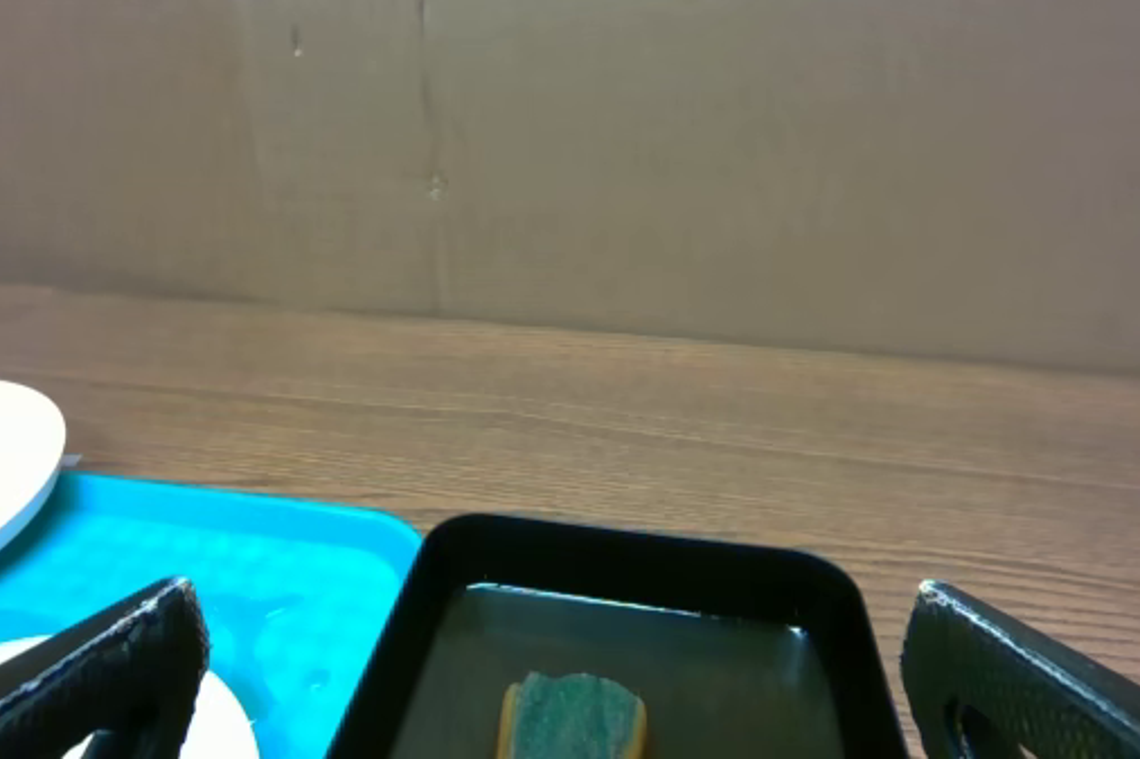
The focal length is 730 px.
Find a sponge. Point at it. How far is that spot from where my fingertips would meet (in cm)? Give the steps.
Where the fingertips would meet: pixel (548, 619), depth ≈ 9.5 cm
Sponge: pixel (573, 717), depth ≈ 25.5 cm
Forward = object depth - fingertip depth = 25.5 - 9.5 = 16.0 cm
Right of the fingertips ≈ 0.8 cm
Down from the fingertips ≈ 9.4 cm
Straight-line distance = √(forward² + right² + down²) = √(16.0² + 0.8² + 9.4²) = 18.6 cm
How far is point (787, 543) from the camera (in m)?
0.392
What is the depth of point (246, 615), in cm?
32.9
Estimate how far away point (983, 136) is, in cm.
53.1
